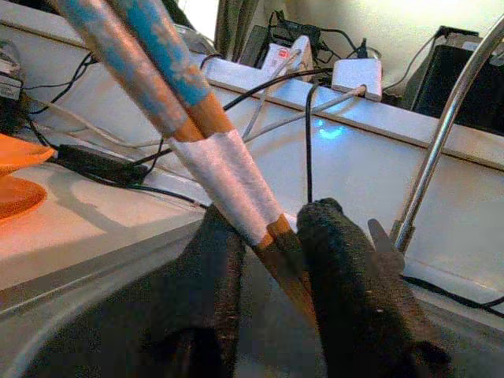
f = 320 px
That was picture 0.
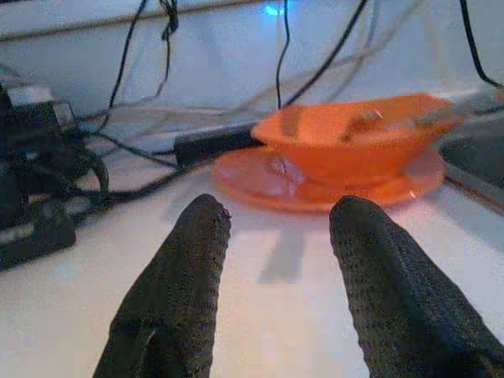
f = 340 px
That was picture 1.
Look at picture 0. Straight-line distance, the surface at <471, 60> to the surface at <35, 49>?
They're about 71.4 centimeters apart.
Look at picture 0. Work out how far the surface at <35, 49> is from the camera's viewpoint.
That's 60.0 centimeters.
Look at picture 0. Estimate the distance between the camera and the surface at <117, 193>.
Estimated at 45.4 centimeters.
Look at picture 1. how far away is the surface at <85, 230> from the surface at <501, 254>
That's roughly 31.6 centimeters.
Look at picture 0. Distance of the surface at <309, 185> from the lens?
It's roughly 41.0 centimeters from the lens.
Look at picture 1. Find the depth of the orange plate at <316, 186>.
I'd estimate 30.8 centimeters.
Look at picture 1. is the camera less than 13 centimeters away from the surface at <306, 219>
no
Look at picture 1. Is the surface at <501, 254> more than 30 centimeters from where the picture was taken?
no
